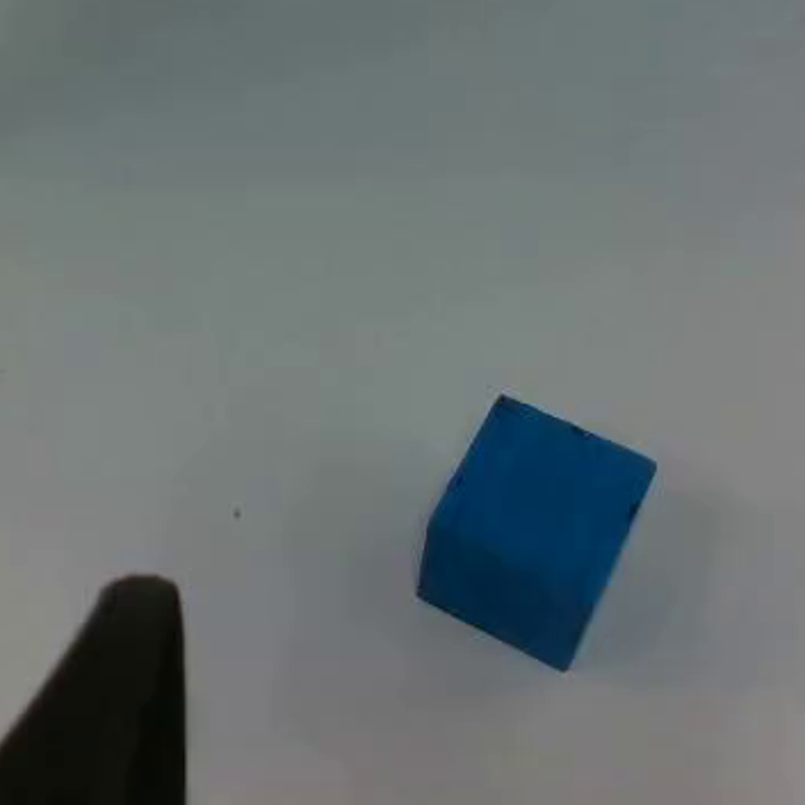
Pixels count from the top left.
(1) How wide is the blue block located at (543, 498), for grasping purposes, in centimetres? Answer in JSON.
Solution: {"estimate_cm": 4.8}
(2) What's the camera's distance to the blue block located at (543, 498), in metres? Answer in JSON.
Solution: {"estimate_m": 0.388}
